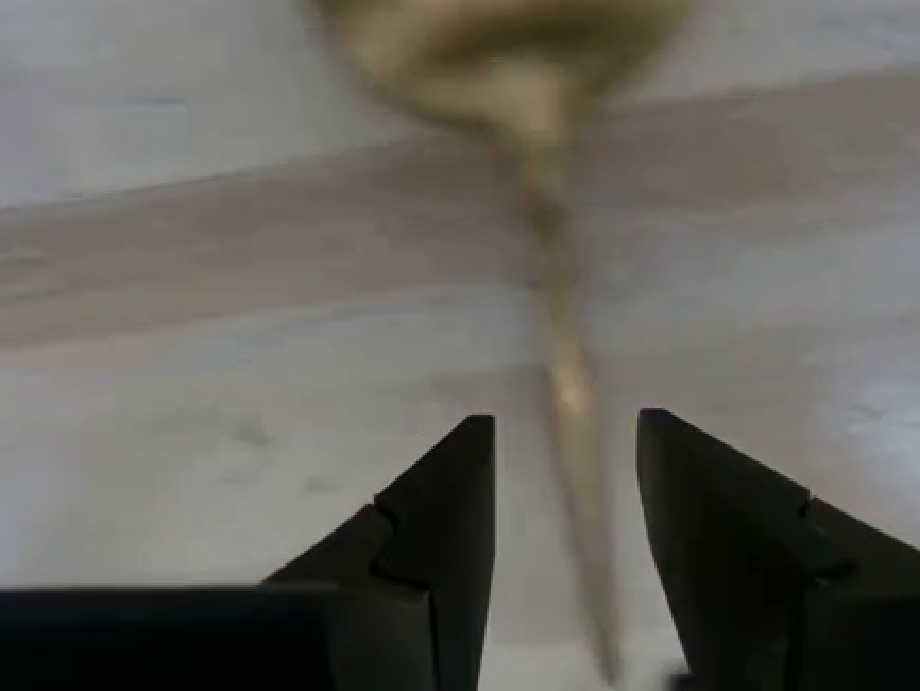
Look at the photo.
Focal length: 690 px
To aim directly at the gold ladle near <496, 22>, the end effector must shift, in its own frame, up.
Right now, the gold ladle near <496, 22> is 6.4 centimeters from the gripper tips.
